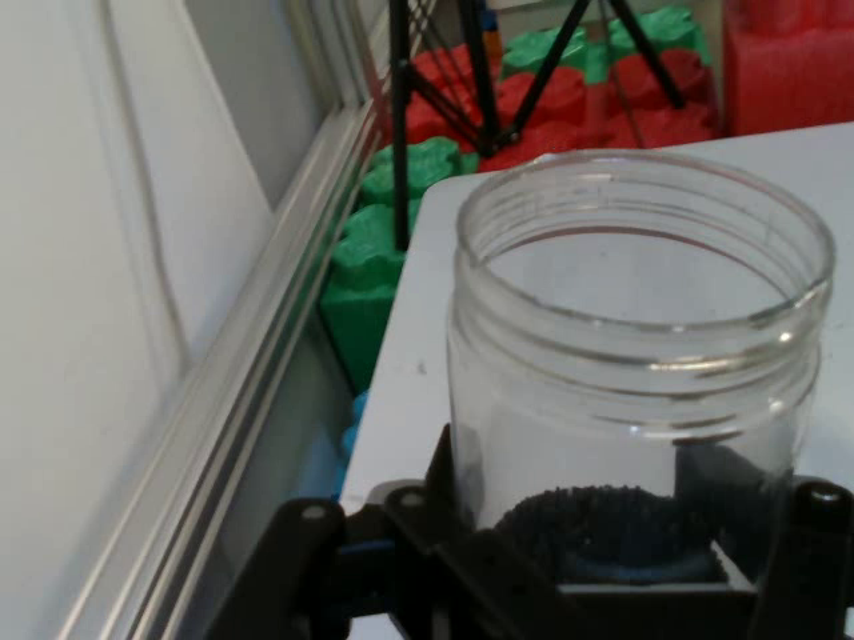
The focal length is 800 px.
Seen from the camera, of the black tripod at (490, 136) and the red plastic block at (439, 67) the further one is the red plastic block.
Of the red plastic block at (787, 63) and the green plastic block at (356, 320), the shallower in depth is the red plastic block.
